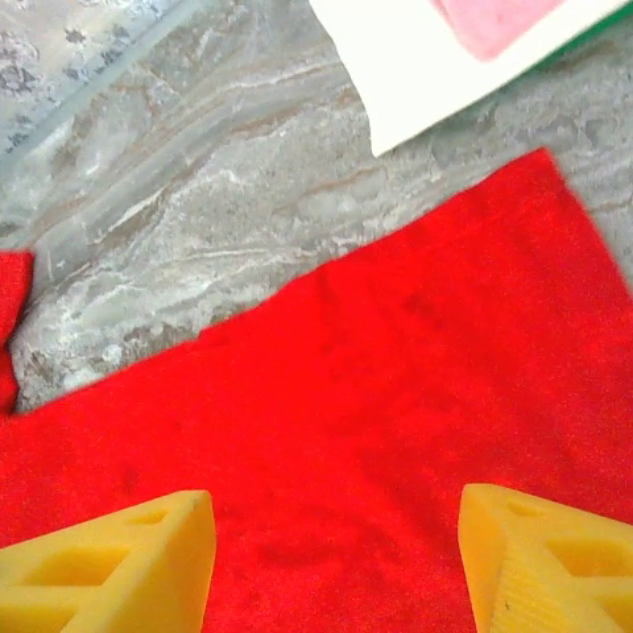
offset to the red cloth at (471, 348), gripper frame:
6 cm right, 4 cm down and 13 cm forward
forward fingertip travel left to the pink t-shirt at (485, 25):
17 cm
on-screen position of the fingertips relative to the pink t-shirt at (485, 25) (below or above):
below
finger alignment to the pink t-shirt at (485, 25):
6 cm right and 9 cm up
